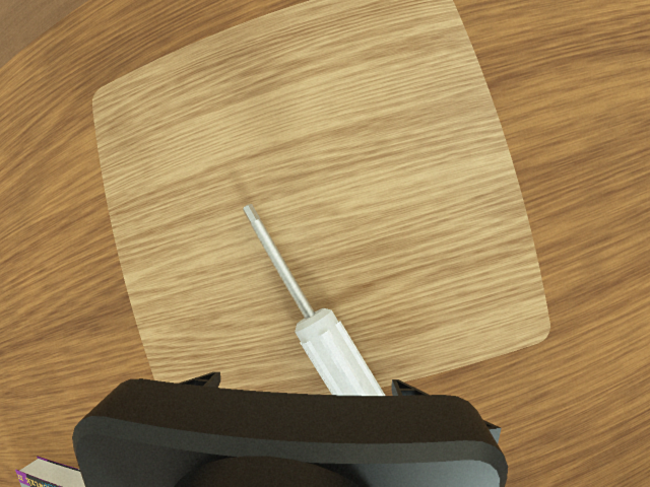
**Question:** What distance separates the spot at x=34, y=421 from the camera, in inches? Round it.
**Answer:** 11

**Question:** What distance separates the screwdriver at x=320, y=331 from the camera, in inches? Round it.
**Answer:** 8

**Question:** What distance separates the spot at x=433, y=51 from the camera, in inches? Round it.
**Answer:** 9

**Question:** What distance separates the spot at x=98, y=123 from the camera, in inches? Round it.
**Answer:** 10

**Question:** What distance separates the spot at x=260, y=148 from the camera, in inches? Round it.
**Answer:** 9

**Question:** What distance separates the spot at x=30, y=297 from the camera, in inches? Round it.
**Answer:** 11

